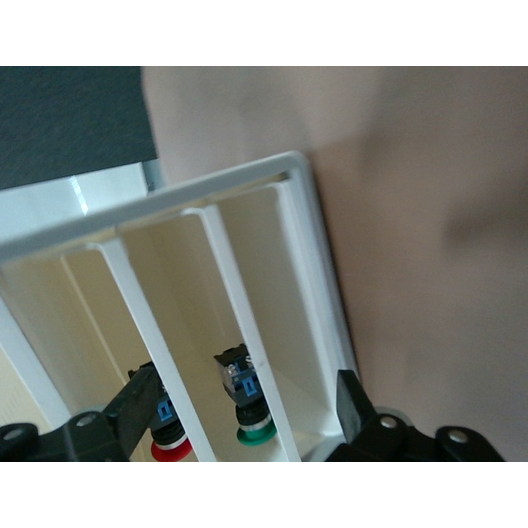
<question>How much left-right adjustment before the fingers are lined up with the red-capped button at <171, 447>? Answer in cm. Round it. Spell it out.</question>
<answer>Eight centimetres left.</answer>
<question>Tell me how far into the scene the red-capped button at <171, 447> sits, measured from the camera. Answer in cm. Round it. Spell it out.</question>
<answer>Twenty-nine centimetres.</answer>
